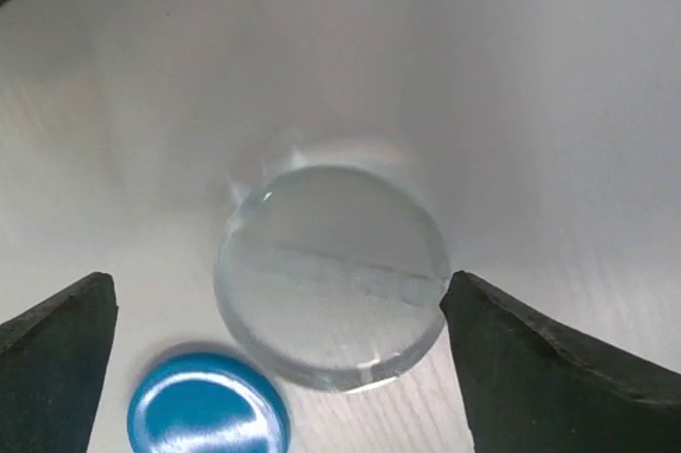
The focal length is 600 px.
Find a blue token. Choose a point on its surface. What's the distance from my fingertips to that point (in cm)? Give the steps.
Where the fingertips would meet: at (282, 283), depth ≈ 14.9 cm
Blue token: at (207, 413), depth ≈ 17.9 cm
Ahead = object depth − fingertip depth = 17.9 − 14.9 = 3.0 cm
Right of the fingertips ≈ -2.3 cm
Down from the fingertips ≈ 4.2 cm
Total distance = √(ahead² + right² + down²) = √(3.0² + (-2.3)² + 4.2²) = 5.7 cm
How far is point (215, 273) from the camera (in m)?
0.171
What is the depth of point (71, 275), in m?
0.180
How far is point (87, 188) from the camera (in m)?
0.172
